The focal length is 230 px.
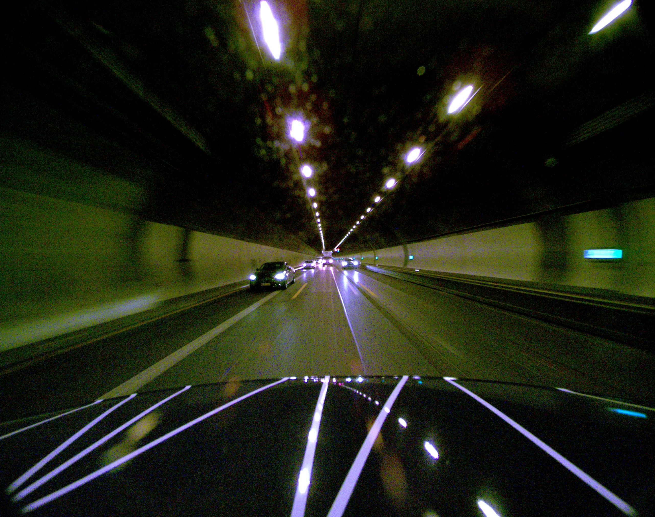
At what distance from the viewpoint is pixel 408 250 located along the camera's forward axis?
29604 millimetres

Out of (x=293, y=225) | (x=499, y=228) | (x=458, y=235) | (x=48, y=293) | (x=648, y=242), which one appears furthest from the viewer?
(x=293, y=225)

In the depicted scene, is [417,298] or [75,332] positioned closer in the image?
[75,332]

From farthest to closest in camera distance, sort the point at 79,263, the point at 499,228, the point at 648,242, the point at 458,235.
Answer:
1. the point at 458,235
2. the point at 499,228
3. the point at 648,242
4. the point at 79,263

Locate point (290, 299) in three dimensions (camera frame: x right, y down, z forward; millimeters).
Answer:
(-1549, 1719, 9583)

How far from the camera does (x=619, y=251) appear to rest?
8107 millimetres

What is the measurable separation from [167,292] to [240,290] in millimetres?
3971

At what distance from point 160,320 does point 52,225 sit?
3.23 m

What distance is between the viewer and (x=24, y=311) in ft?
14.9

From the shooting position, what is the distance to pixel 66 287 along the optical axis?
5345 millimetres

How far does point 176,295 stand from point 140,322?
349 centimetres

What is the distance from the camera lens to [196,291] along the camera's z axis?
11008 millimetres

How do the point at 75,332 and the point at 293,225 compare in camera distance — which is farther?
the point at 293,225

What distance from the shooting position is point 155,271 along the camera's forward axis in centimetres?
884

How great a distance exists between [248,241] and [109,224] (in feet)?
39.8

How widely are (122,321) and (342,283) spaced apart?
1095cm

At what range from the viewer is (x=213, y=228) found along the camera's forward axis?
12.7m

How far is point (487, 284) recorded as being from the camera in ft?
39.9

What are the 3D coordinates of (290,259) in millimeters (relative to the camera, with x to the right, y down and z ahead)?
(-6385, 222, 39637)

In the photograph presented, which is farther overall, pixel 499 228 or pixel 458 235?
pixel 458 235

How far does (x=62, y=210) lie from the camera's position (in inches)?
206

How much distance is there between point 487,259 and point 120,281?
18.2 m

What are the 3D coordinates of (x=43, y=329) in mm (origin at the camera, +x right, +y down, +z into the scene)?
(-5805, 1457, 4744)
